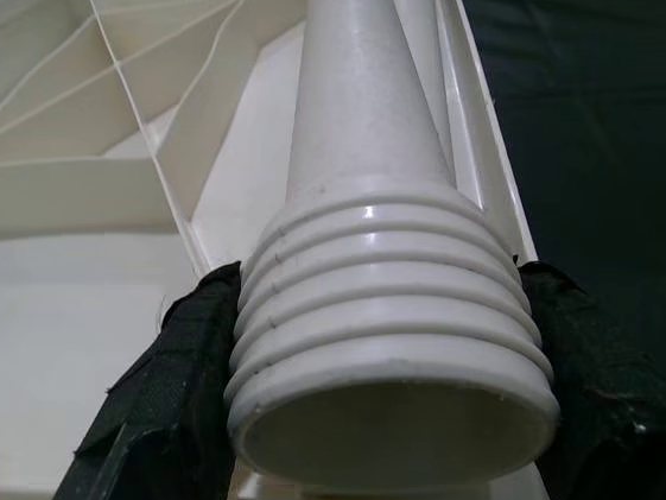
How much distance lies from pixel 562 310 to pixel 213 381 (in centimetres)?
5.3

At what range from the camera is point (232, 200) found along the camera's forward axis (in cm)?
16.0

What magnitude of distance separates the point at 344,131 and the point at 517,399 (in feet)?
0.181

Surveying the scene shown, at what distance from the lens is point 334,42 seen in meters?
0.115

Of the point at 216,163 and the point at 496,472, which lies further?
the point at 216,163

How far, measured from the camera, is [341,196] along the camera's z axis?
0.071m

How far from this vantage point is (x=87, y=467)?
0.059 metres

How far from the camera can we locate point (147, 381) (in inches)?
2.61

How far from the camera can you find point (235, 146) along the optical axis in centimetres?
17.9

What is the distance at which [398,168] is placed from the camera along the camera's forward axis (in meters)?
0.083

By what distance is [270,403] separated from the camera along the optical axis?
0.200ft

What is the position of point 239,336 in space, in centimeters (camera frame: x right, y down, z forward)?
(-1.5, 1.4, 7.7)

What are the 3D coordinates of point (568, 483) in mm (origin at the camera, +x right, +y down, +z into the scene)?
(31, 31, 65)

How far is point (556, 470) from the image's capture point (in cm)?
6.8

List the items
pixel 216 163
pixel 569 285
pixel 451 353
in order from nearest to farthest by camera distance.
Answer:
pixel 451 353 < pixel 569 285 < pixel 216 163

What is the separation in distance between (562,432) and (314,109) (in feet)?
0.242

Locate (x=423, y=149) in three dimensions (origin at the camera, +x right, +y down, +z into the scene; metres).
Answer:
(0.017, -0.019, 0.089)

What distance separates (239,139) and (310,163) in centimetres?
9.9

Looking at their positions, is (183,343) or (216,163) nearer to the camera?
(183,343)

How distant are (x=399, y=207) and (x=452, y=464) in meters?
0.043

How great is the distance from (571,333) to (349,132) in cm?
5.1

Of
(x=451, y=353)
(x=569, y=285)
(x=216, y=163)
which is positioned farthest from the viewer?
(x=216, y=163)

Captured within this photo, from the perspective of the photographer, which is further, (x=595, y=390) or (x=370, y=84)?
(x=370, y=84)
